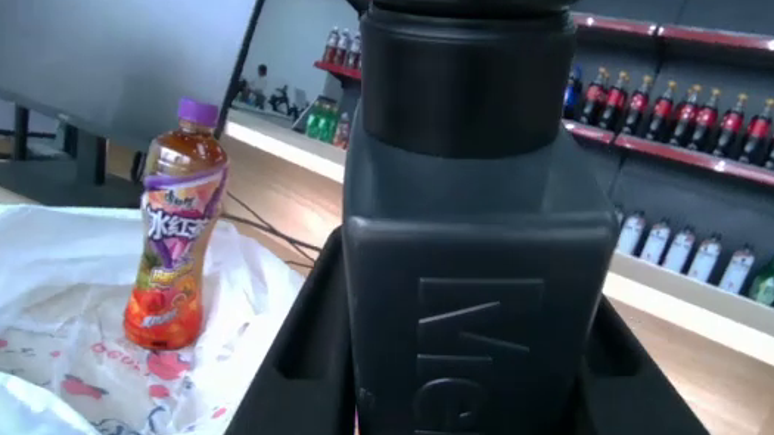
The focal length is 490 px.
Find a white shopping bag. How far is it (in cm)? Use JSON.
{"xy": [33, 407], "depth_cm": 28.8}
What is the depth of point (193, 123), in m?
0.400
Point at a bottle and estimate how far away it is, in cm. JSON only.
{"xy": [187, 158], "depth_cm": 39.6}
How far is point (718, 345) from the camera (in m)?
0.444
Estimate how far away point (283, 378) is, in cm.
7.9
